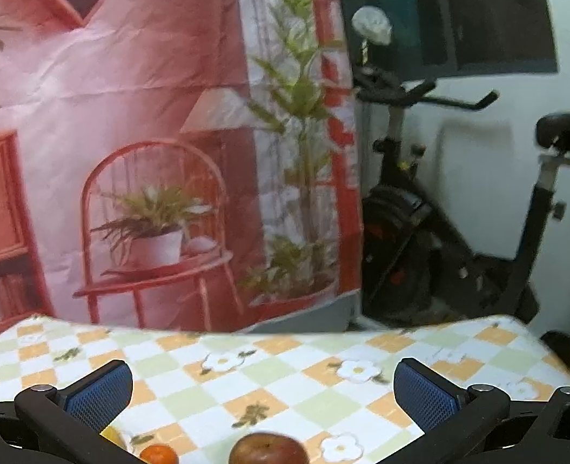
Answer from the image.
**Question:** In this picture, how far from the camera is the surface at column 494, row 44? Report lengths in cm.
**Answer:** The camera is 129.3 centimeters from the surface at column 494, row 44.

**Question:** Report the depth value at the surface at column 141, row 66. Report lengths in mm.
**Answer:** The camera is 948 millimeters from the surface at column 141, row 66.

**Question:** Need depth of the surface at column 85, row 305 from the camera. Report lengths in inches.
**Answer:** I'd estimate 37.5 inches.

